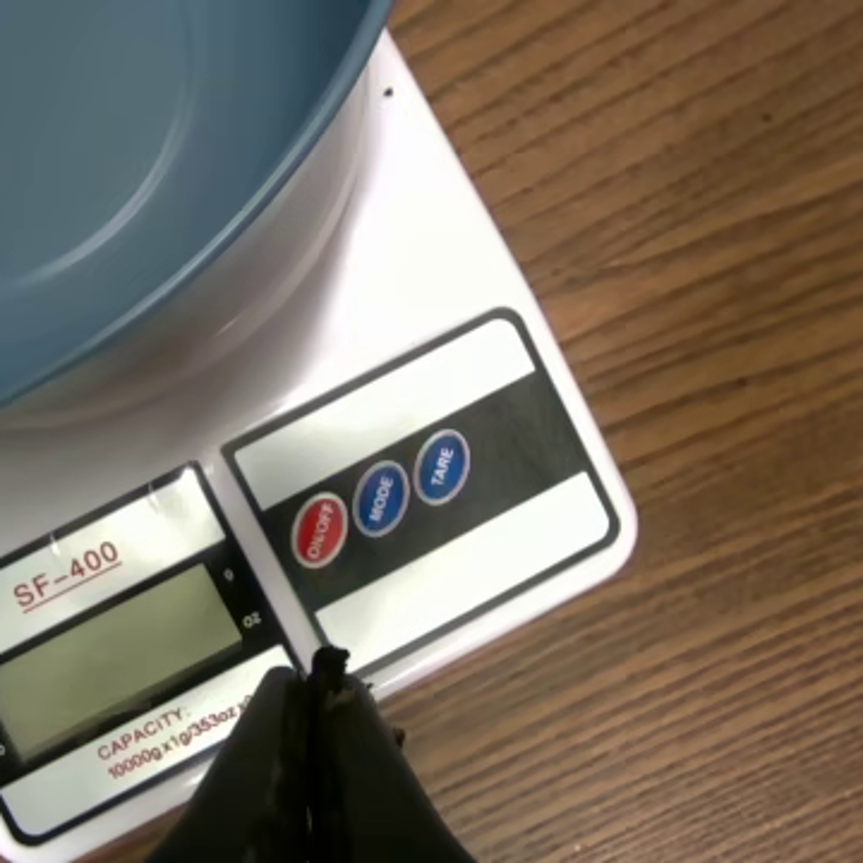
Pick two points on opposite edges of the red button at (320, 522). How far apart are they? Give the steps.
Real span ≈ 1.5 cm
Edge pixels: (320, 495), (320, 566)
Span in pixels = 566 − 495 = 71 px
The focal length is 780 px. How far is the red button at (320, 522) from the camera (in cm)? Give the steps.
Depth = focal length × real span ÷ span in pixels = 780 × 1.5 ÷ 71 = 16.5 cm
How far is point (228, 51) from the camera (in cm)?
14.6
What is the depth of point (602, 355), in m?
0.18
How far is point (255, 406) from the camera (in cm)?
16.0
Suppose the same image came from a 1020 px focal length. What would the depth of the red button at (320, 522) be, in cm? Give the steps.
Depth = focal length × real span ÷ span in pixels = 1020 × 1.5 ÷ 71 = 21.5 cm
